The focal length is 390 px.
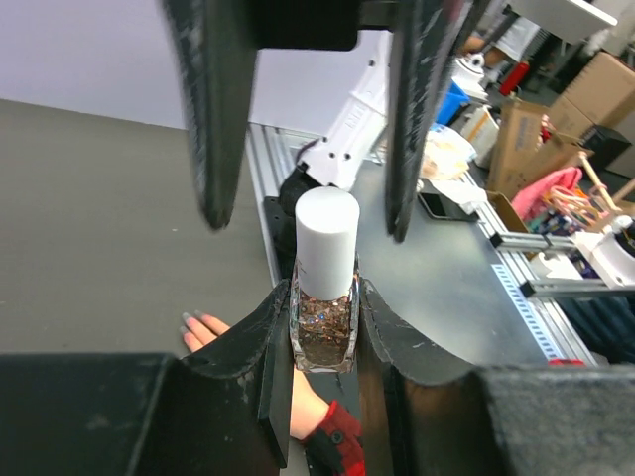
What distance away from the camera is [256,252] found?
0.578 metres

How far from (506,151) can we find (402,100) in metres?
3.011

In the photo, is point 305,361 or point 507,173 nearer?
point 305,361

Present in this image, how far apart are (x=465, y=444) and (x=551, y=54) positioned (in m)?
5.955

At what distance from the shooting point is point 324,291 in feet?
0.345

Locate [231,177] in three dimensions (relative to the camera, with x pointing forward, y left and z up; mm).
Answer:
(107, 25, 17)

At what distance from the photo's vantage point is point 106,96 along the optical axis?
635 millimetres

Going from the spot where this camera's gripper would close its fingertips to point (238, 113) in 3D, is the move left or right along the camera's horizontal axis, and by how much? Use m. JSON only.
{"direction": "left", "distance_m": 0.025}

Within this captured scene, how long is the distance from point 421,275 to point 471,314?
109 mm

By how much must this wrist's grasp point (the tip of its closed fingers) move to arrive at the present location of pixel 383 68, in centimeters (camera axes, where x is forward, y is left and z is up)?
(28.6, -6.8, 21.0)

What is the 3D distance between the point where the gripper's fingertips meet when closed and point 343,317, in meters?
0.038

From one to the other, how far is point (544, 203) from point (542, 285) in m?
1.833

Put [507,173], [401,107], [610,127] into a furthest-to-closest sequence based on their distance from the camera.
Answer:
[610,127], [507,173], [401,107]

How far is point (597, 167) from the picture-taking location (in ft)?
12.382

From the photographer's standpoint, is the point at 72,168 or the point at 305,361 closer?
the point at 305,361

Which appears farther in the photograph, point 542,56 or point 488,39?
point 542,56

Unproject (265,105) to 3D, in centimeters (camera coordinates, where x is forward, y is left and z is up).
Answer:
(76.8, 11.4, 26.4)

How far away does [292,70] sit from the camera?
2.386 feet

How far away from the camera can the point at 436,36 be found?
8.7 centimetres

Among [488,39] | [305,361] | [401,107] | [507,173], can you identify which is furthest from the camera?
[507,173]

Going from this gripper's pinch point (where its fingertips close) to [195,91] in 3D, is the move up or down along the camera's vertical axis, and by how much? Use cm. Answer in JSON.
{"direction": "up", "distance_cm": 5.4}

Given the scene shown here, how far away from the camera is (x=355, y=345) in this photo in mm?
120

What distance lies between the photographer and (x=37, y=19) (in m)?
0.541

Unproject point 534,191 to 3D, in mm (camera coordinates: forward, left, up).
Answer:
(2392, -1316, 291)

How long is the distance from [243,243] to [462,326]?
1.249ft

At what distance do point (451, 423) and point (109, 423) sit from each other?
1.29 inches

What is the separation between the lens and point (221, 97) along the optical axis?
3.78 inches
